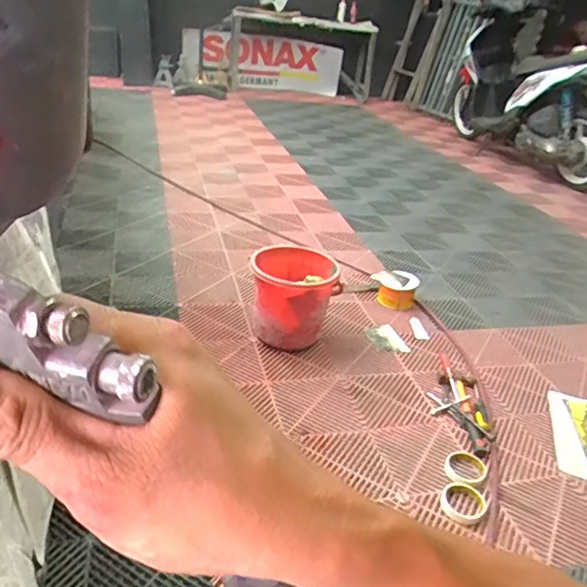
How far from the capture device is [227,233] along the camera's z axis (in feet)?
7.403

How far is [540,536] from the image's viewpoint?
3.512ft

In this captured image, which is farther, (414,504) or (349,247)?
(349,247)

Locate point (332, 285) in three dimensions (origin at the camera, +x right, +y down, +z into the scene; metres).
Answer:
(0.104, -0.022, 1.451)

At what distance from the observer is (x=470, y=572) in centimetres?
23.3

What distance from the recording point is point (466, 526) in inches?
41.61

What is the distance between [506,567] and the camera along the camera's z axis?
0.255 meters

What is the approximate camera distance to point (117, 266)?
188.6cm

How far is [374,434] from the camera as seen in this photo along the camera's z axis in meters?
1.261

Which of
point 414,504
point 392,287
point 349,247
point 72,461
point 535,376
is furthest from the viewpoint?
point 349,247

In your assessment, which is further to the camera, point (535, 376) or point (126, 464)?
point (535, 376)

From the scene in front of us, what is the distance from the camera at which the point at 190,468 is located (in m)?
0.174

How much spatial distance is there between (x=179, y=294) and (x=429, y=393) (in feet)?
2.746

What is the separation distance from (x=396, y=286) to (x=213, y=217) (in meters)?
0.946

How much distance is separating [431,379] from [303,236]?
3.334 ft

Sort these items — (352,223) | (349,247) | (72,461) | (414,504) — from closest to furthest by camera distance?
(72,461) < (414,504) < (349,247) < (352,223)

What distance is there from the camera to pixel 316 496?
0.196 metres

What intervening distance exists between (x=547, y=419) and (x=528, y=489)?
0.278m

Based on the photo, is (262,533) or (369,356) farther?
(369,356)

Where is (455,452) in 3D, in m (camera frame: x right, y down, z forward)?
(0.366, 0.359, 1.220)

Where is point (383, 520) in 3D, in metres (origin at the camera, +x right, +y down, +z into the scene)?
(0.035, 0.089, 0.211)

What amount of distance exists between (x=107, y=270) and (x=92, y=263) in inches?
2.98

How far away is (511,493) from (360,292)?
36.16 inches
